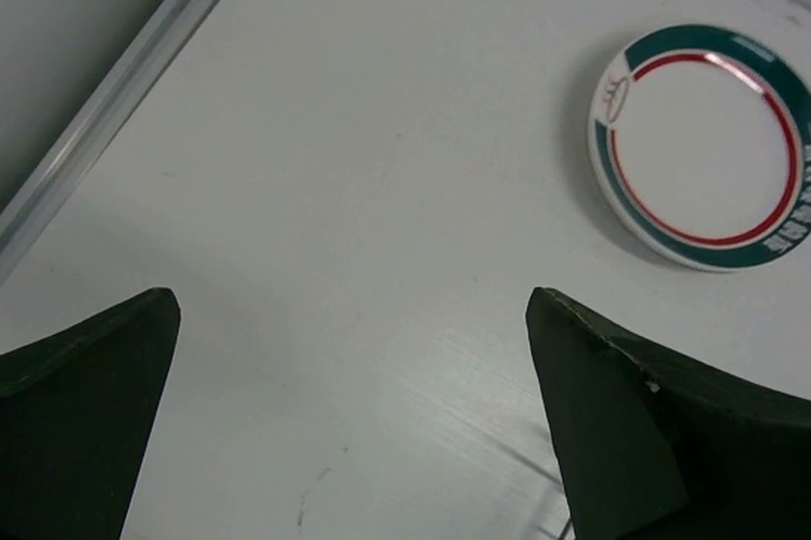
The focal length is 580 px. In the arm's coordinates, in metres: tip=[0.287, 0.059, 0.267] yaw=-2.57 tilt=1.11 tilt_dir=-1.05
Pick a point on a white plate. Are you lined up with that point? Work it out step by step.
White plate: pixel (710, 140)
Where the gripper would land if lowered vertically: (320, 336)
Gap right in the image ≈ 0.316 m
Gap up in the image ≈ 0.157 m
Image right, in the arm's axes = (cos(yaw), sin(yaw)) = (cos(-2.57), sin(-2.57)) = (-0.841, -0.541)
Image up, in the arm's axes = (-sin(yaw), cos(yaw)) = (0.541, -0.841)
Move = gap right × image right + gap up × image up = 0.316 × (-0.841, -0.541) + 0.157 × (0.541, -0.841) = (-0.181, -0.303) m
New position = tip + move = (0.287, 0.059) + (-0.181, -0.303) = (0.106, -0.244) m
Distance to move = √((-0.181)² + (-0.303)²) = 0.353 m
Lined up (within 0.02 m)? 0.353 ≥ 0.02, so no
